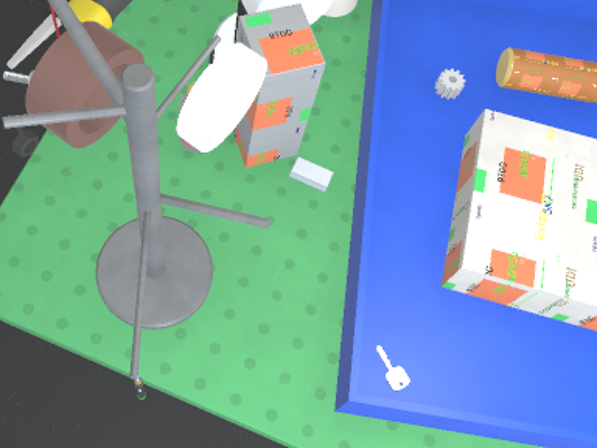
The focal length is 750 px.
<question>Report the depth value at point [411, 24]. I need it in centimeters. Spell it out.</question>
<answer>One hundred five centimetres.</answer>
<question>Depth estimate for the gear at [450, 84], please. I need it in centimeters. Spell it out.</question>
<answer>Ninety-nine centimetres.</answer>
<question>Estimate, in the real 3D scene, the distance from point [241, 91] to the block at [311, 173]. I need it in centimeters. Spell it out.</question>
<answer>Twenty-seven centimetres.</answer>
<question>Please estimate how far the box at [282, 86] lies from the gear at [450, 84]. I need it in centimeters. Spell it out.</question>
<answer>Thirty-one centimetres.</answer>
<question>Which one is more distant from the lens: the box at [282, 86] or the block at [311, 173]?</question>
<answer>The block.</answer>
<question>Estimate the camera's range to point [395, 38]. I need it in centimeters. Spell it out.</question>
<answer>One hundred three centimetres.</answer>
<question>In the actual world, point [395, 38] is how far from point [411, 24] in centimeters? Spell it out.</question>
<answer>Four centimetres.</answer>
